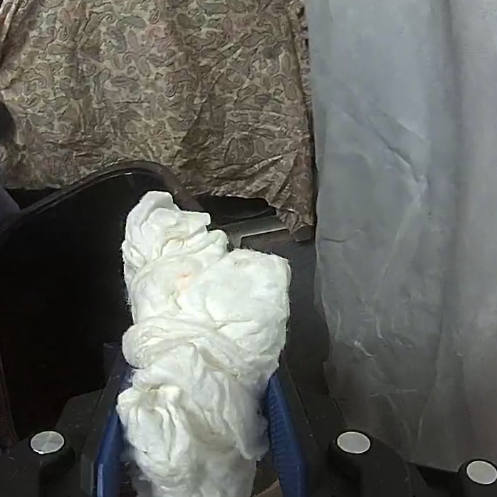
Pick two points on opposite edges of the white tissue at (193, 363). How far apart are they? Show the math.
True size ≈ 3.6 cm
Opposite edges: (127, 361), (276, 366)
Apparent size = √((276 - 127)² + (366 - 361)²) = 149 px
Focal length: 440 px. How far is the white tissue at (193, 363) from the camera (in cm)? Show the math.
Depth = focal length × true size / apparent size = 440 × 3.6 / 149 = 10.6 cm
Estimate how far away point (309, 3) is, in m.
0.40
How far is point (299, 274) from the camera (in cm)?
93.1
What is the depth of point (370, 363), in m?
0.46
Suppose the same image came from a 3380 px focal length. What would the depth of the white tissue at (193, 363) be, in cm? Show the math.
Depth = focal length × true size / apparent size = 3380 × 3.6 / 149 = 81.7 cm
